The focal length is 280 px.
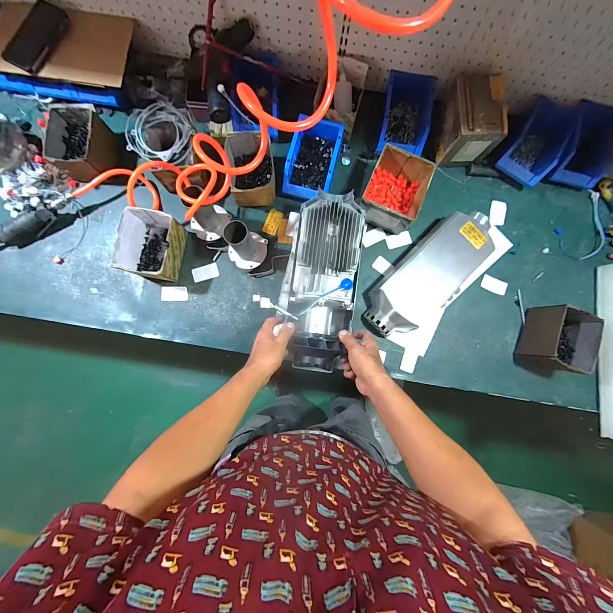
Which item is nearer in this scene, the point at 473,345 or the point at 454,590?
the point at 454,590

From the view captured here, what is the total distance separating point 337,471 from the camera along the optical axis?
0.332 metres

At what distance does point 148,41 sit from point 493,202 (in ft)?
3.212

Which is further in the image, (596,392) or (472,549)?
(596,392)

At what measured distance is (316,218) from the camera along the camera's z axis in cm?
54.6

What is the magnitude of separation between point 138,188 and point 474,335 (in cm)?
95.1

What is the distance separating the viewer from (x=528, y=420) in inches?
61.08

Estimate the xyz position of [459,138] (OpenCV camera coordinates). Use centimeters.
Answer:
(35.1, -38.5, 64.3)

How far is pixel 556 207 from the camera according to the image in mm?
749

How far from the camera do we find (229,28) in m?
0.632

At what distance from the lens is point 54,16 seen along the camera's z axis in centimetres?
66.8

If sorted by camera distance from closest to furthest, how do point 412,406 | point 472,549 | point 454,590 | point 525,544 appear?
1. point 454,590
2. point 472,549
3. point 525,544
4. point 412,406

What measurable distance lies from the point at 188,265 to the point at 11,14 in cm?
72.5

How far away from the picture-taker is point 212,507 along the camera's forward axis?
0.784ft

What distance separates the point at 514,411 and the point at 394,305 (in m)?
1.455

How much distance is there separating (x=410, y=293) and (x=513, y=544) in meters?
0.477

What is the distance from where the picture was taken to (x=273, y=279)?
0.723 meters

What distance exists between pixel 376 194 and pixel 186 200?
0.453 m

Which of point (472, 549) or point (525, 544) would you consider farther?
point (525, 544)

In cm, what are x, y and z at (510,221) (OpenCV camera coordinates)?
(54.2, -22.7, 74.6)

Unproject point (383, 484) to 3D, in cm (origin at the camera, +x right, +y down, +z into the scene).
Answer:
(10.1, 23.2, 36.7)

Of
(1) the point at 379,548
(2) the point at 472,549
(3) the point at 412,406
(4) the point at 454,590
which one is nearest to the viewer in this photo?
(4) the point at 454,590

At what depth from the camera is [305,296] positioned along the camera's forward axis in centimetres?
54.2
